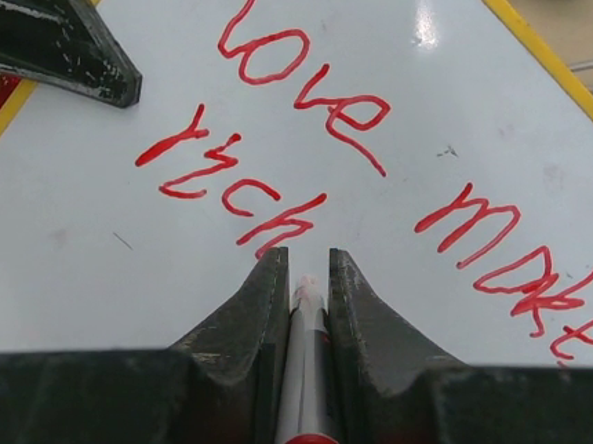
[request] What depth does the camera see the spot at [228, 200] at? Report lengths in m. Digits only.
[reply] 0.220
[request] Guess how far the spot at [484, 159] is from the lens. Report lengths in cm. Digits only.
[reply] 19.9
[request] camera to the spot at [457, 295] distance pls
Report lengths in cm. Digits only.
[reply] 22.0
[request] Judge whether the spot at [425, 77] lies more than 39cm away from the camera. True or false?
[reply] False.
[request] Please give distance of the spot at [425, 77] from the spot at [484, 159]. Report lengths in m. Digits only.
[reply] 0.038
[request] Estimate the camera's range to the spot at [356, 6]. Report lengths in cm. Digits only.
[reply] 18.6
